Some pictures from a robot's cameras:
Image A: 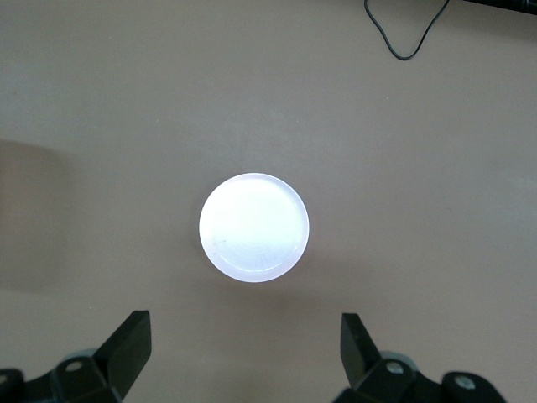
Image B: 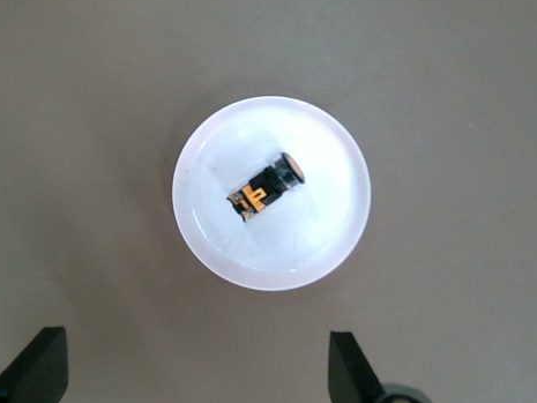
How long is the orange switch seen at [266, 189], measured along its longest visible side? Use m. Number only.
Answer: 0.068
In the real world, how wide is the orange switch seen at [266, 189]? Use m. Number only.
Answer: 0.028
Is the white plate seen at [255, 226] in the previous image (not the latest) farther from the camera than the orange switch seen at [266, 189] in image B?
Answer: Yes
